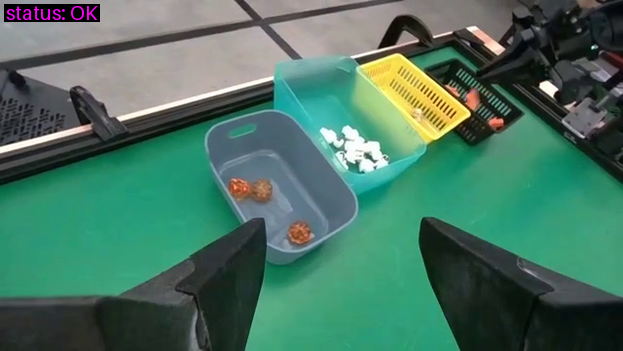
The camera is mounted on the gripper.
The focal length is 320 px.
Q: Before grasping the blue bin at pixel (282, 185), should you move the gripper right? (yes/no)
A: no
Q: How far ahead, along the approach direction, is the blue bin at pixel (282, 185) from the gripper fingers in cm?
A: 25
